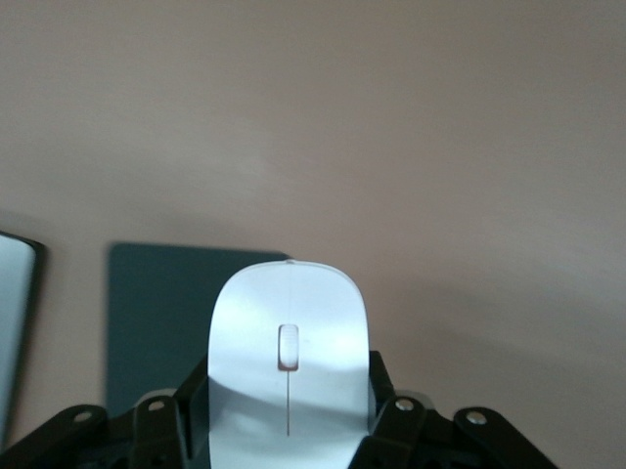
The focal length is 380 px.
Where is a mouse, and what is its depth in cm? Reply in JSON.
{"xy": [288, 370], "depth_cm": 12.7}
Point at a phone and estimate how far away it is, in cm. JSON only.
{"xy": [22, 254], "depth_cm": 31.9}
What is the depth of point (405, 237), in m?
0.283
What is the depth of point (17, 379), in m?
0.335
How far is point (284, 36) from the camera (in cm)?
29.2
